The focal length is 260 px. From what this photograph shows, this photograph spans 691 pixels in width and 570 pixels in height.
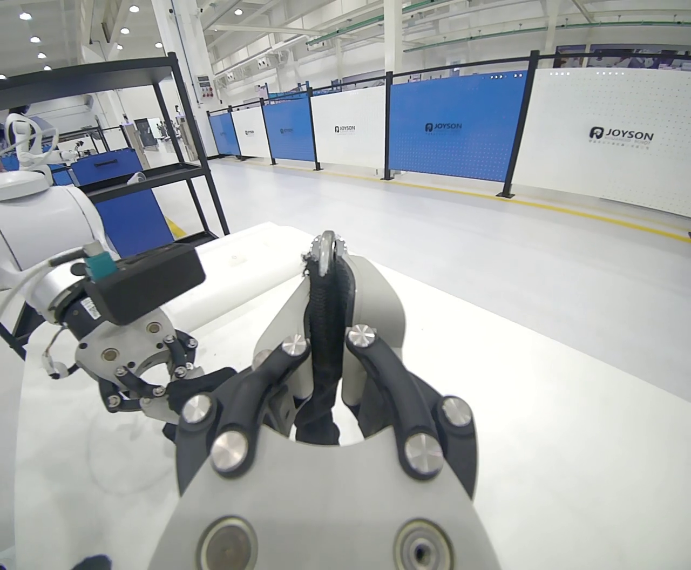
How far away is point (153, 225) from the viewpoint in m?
2.075

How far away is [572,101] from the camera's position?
1.799 metres

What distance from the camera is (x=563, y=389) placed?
0.911 ft

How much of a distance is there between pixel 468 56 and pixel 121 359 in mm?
5055

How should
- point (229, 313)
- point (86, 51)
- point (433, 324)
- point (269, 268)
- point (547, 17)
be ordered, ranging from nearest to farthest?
point (433, 324), point (229, 313), point (269, 268), point (547, 17), point (86, 51)

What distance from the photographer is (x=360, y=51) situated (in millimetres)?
4360

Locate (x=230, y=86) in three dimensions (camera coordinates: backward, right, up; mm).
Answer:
(-5181, -2041, 3830)

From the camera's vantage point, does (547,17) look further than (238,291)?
Yes

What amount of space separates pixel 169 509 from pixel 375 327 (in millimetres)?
285

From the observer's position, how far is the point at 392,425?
0.065 m

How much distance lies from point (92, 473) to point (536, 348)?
1.766ft

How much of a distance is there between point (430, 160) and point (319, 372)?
3252 millimetres

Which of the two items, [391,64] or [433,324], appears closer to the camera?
[433,324]

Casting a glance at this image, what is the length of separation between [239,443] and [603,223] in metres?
2.813

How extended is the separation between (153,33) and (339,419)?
670.8cm

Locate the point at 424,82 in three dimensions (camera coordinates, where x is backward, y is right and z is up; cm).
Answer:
(-252.7, 94.5, 194.4)

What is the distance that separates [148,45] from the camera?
4.387 meters

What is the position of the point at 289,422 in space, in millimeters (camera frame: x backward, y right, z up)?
(-84, -14, -49)

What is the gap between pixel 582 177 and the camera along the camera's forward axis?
6.439 ft

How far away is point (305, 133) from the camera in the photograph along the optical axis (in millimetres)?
3912

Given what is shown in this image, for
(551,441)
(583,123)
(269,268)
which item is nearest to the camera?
(551,441)

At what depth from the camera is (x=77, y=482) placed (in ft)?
0.788

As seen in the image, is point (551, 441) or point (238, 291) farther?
point (238, 291)
